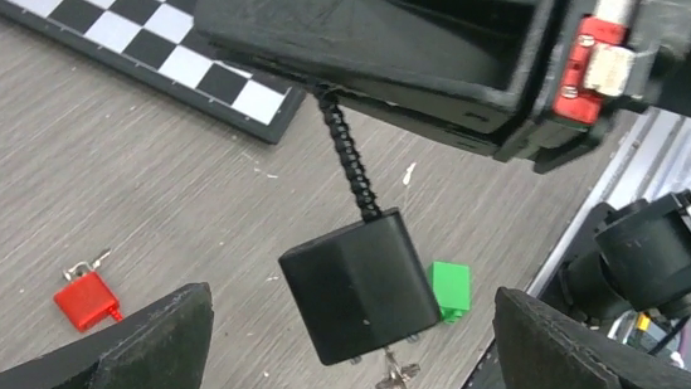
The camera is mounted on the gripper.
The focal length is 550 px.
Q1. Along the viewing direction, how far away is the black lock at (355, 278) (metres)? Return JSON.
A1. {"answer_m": 0.132}

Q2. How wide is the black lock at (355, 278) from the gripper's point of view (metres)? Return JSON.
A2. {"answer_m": 0.032}

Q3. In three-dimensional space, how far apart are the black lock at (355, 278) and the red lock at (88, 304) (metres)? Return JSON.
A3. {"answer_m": 0.322}

